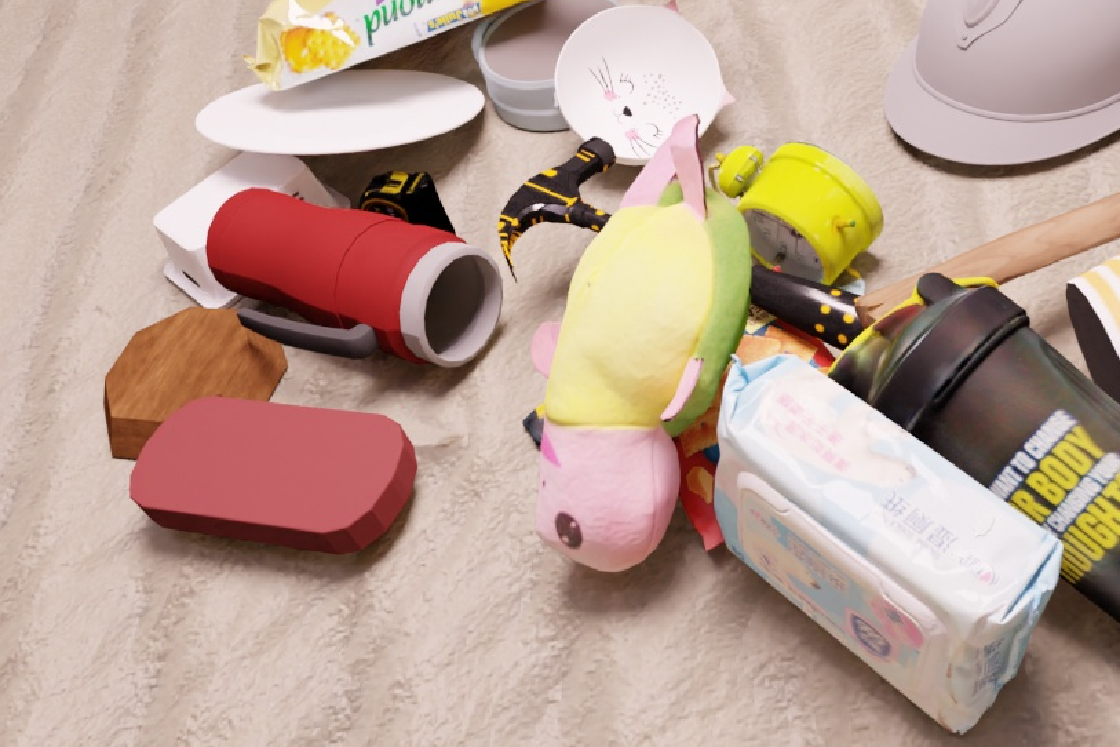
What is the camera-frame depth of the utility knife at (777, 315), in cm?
76.3
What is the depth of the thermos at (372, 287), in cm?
81.7
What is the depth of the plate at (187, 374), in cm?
83.6
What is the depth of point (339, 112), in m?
0.942
